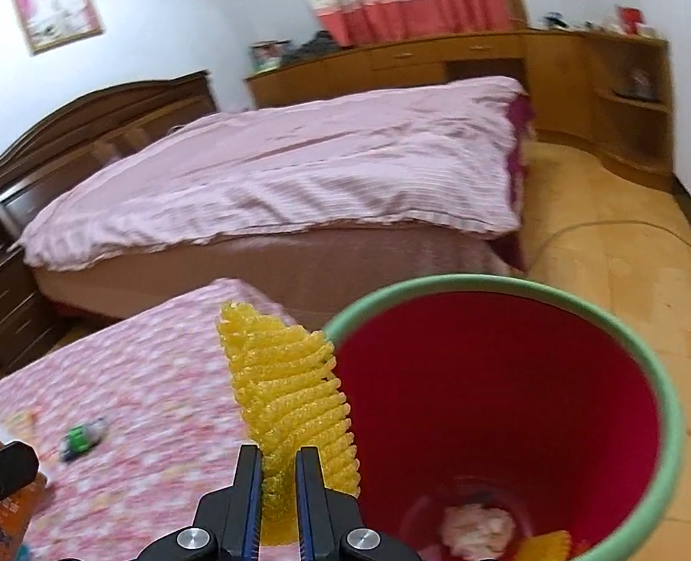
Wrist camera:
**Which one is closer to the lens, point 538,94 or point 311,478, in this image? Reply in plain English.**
Looks like point 311,478.

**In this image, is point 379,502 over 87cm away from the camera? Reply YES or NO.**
NO

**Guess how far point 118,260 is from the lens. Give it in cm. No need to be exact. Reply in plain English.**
About 114cm.

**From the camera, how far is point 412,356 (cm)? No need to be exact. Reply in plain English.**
33cm from the camera.

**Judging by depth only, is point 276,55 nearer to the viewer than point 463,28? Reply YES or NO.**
NO

